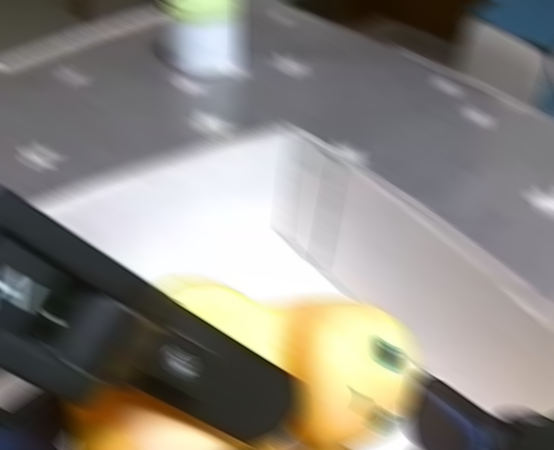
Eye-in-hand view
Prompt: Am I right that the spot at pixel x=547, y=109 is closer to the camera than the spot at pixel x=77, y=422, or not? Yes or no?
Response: no

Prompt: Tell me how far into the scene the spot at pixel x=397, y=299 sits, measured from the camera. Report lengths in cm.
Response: 24.6 centimeters

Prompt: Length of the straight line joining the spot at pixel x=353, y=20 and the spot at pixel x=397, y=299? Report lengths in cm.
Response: 231.7 centimeters

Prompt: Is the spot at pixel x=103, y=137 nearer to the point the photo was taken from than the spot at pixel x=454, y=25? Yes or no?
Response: yes

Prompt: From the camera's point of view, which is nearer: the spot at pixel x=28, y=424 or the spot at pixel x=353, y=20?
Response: the spot at pixel x=28, y=424

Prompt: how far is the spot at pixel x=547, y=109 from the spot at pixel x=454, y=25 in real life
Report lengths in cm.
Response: 122.8 centimeters

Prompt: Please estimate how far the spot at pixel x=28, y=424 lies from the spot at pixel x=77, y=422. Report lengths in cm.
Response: 1.9 centimeters

